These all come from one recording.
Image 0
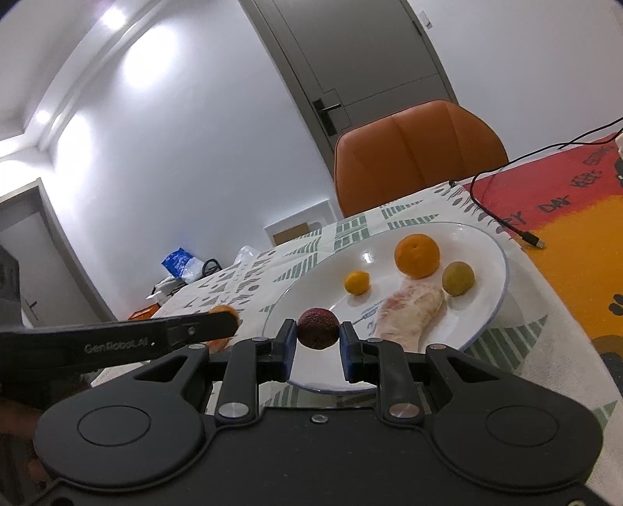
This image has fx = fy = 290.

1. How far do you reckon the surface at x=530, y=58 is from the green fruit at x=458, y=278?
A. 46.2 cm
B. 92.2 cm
B
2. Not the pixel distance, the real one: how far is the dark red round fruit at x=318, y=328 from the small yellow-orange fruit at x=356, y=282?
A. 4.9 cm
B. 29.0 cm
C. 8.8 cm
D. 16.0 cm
D
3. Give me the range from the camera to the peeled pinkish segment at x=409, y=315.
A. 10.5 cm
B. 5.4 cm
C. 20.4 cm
C
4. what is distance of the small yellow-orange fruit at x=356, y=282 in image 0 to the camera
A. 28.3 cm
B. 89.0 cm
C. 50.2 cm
A
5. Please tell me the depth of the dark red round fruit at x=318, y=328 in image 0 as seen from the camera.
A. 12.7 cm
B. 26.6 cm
A
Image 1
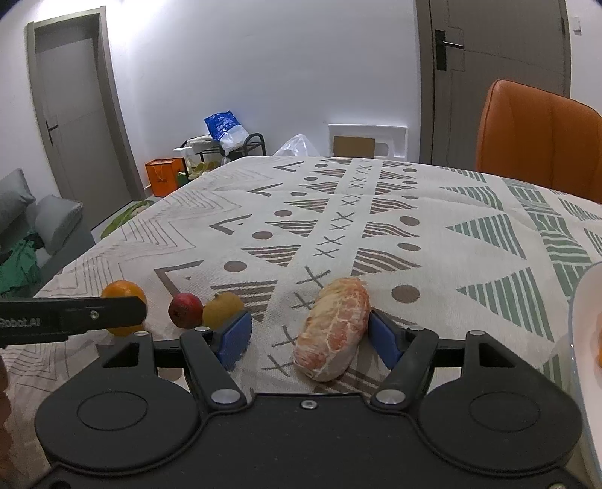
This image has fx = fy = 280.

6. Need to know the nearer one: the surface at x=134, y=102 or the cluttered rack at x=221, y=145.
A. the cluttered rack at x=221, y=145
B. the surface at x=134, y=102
A
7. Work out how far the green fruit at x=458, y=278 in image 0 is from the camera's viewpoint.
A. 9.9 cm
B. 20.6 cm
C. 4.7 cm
B
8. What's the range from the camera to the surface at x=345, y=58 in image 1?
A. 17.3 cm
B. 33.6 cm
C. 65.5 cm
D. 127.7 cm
D
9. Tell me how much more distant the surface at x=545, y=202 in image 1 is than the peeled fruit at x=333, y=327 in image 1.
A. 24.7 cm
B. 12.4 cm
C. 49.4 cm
B
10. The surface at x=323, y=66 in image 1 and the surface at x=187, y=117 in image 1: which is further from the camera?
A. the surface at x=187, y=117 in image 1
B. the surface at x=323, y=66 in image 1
A
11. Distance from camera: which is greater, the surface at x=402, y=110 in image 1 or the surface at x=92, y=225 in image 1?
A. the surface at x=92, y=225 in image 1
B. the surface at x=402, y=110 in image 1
A
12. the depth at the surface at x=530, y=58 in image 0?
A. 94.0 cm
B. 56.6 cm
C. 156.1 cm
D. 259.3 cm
B
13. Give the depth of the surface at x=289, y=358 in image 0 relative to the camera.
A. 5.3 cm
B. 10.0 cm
B
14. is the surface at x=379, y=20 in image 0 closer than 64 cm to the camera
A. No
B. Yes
A
